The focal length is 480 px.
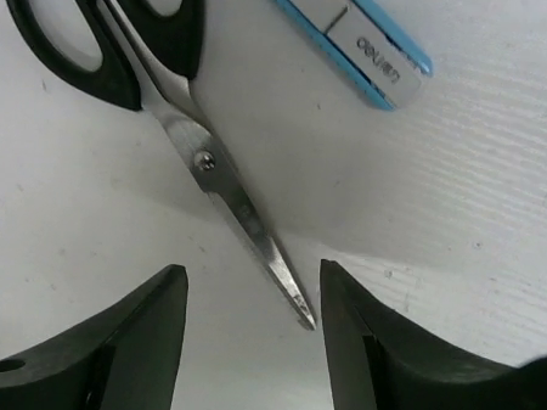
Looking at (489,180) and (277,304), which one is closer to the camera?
(489,180)

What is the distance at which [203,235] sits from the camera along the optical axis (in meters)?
0.173

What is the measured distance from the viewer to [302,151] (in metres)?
0.152

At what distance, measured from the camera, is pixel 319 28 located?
12.8 centimetres

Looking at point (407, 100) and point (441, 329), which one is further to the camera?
point (441, 329)

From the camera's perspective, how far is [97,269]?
0.630ft

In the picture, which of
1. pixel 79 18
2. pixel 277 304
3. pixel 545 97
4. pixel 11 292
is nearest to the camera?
pixel 545 97

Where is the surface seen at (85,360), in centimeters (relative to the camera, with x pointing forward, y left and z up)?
(7.5, 3.0, -2.5)

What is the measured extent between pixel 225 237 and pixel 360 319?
0.277 feet

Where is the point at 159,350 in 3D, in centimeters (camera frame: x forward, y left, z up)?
(11.1, 2.7, -3.4)

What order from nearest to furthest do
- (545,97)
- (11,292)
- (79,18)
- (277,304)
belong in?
(545,97), (79,18), (277,304), (11,292)

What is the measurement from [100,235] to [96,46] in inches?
2.77

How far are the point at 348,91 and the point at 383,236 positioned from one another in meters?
0.048

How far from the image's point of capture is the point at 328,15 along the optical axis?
4.99 inches

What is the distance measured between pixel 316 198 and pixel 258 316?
54 mm

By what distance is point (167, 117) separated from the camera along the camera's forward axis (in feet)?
0.518

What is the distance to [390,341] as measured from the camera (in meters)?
0.084

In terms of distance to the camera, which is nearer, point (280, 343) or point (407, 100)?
point (407, 100)

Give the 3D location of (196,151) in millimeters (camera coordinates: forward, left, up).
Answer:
(159, 26, 18)

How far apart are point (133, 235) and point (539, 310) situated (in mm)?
142

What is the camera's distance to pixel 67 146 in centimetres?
17.4

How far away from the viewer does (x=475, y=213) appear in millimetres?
145

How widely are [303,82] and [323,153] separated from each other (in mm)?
23
